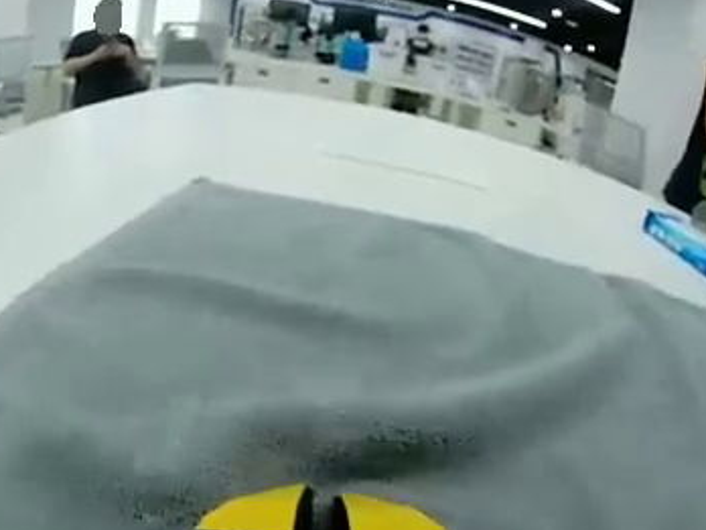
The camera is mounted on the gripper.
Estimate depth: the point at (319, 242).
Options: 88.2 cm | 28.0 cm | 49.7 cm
28.0 cm
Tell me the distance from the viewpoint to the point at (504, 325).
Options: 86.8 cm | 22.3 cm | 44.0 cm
22.3 cm
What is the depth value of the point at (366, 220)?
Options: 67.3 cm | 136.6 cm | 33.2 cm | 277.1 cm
33.2 cm
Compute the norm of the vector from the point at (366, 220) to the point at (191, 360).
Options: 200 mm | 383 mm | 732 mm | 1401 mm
200 mm
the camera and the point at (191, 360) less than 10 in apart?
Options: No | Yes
Yes
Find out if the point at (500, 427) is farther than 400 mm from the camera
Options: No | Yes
No
